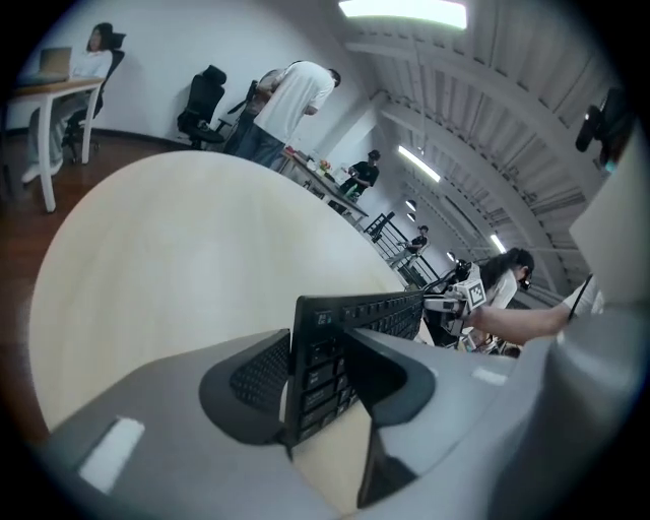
* **the surface at x=284, y=245/the surface at x=282, y=124 farther from lens:** The surface at x=282, y=124
* **line length the surface at x=284, y=245 to the surface at x=349, y=133:** 323.9 cm
* **range the surface at x=300, y=254 to the surface at x=226, y=254:** 15.4 cm
* **distance camera to the surface at x=279, y=241:** 30.8 cm
